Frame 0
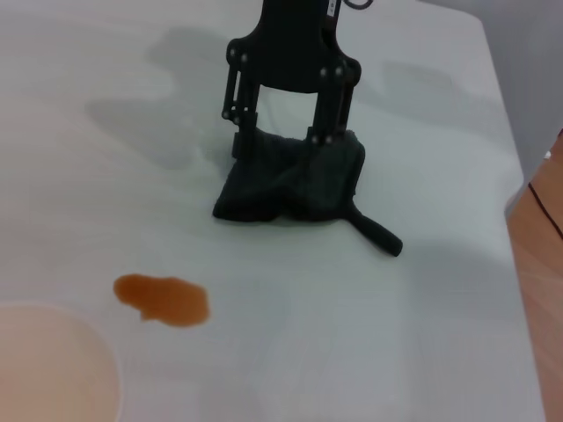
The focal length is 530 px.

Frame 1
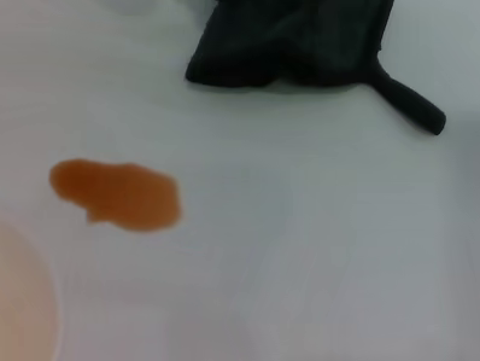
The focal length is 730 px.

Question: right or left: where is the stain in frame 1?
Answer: left

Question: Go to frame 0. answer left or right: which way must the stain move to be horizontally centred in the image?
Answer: right

